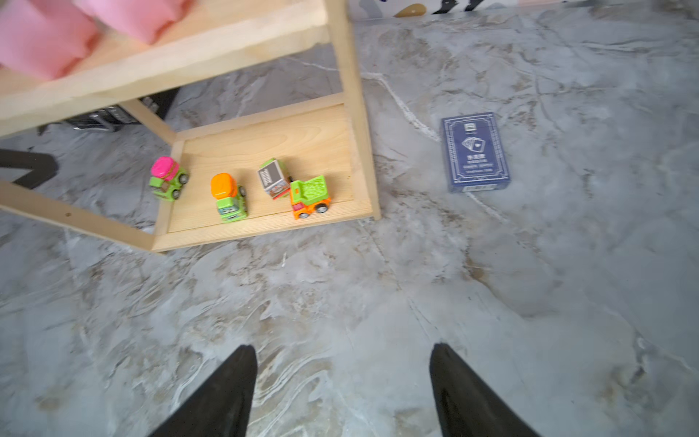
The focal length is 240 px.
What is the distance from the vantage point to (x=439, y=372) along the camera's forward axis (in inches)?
3.47

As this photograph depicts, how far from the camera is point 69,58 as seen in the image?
0.132 meters

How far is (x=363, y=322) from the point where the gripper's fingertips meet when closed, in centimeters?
17.0

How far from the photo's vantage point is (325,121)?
33.6 centimetres

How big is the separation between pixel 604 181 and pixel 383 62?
1.027 feet

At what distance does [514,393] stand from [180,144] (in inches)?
19.63

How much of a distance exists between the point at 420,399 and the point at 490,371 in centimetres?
6.7

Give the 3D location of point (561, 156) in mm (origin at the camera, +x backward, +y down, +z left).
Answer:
(-274, -64, -244)

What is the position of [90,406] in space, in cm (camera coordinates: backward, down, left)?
(-28.3, 20.6, 29.4)

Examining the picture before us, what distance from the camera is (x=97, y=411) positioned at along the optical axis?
280mm

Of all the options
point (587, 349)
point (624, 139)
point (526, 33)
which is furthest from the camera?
point (526, 33)

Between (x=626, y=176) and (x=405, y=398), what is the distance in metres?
0.307

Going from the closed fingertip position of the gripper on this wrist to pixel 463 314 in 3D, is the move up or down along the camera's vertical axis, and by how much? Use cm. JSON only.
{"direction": "down", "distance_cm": 3.9}

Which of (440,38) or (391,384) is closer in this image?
(391,384)

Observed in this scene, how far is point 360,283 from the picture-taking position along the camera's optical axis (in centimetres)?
27.1

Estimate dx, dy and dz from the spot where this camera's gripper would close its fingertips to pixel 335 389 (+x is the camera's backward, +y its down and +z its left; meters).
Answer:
(-0.144, 0.107, 0.010)

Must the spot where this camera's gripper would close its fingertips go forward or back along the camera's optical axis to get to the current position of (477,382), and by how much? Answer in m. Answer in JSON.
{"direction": "back", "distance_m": 0.023}

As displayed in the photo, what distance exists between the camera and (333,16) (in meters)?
0.102

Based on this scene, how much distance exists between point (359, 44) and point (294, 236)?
1.050 ft

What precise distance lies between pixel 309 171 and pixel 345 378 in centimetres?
21.9

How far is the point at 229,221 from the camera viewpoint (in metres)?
0.308

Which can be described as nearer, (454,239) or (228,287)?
(454,239)

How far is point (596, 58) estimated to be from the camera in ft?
1.013

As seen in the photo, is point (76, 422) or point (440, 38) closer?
point (76, 422)

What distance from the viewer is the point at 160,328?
0.300 meters

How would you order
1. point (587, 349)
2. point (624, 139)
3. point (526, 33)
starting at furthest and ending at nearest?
point (526, 33) → point (624, 139) → point (587, 349)

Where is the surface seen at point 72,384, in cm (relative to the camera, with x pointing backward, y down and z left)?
(-29.8, 19.0, 33.2)
